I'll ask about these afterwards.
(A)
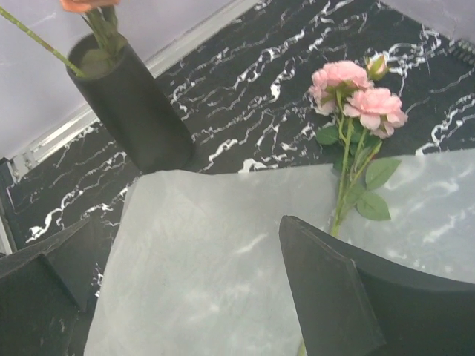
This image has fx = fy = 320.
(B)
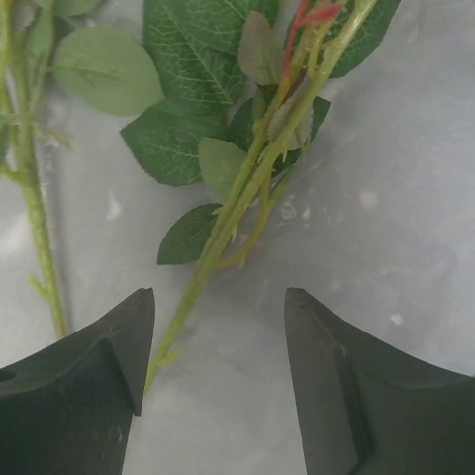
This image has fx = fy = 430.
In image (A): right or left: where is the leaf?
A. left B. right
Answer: B
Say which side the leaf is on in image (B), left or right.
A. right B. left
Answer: B
